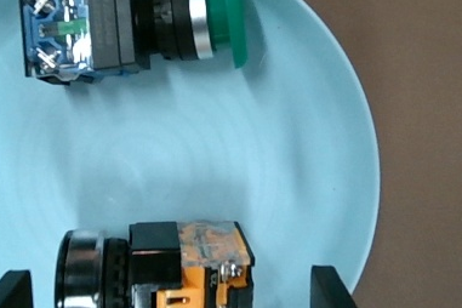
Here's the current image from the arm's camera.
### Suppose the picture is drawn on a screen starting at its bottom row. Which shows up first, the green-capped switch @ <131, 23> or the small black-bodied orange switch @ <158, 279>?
the small black-bodied orange switch

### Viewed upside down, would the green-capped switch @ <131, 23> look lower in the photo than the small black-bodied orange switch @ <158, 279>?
yes

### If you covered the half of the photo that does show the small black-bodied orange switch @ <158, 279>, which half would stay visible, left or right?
right

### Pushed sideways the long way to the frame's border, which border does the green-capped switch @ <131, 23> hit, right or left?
right

